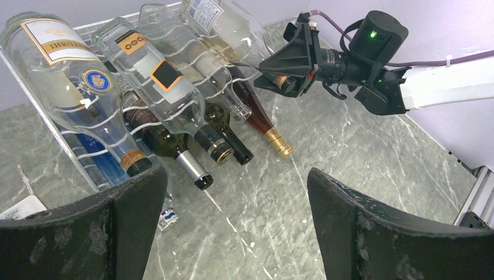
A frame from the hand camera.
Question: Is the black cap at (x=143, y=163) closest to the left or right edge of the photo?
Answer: Left.

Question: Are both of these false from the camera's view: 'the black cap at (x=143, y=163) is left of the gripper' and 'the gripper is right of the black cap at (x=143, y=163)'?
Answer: No.

